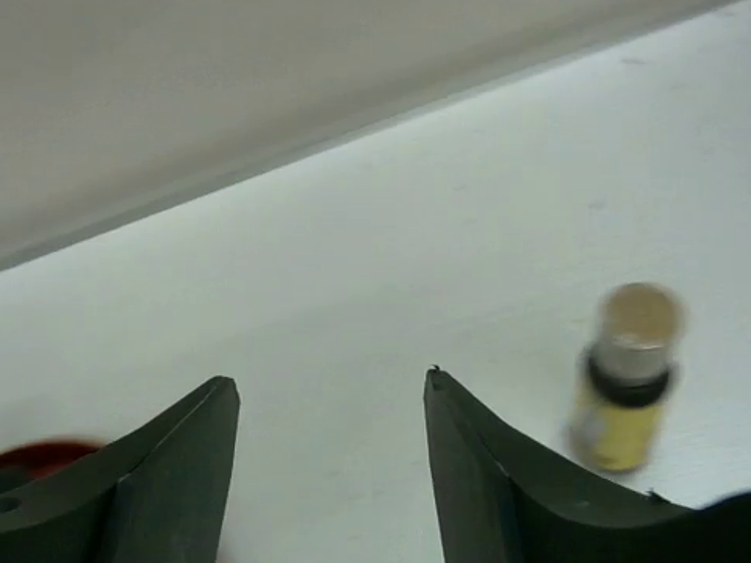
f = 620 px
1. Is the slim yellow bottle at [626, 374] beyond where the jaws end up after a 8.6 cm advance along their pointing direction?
No.
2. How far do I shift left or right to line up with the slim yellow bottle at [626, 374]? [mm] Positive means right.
+114
